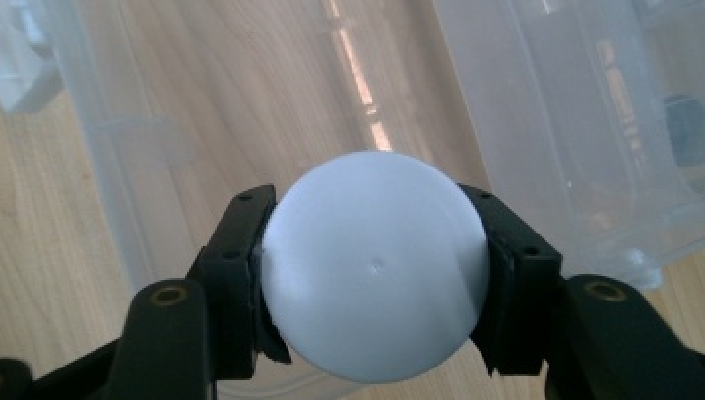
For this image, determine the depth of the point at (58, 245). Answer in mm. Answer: The depth of the point at (58, 245) is 203 mm.
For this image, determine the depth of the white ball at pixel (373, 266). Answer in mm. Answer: The depth of the white ball at pixel (373, 266) is 79 mm.
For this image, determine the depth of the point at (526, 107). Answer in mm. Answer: The depth of the point at (526, 107) is 267 mm.
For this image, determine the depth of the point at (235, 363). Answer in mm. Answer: The depth of the point at (235, 363) is 75 mm.
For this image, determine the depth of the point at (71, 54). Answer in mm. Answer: The depth of the point at (71, 54) is 206 mm.
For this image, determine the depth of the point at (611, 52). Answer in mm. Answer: The depth of the point at (611, 52) is 284 mm.
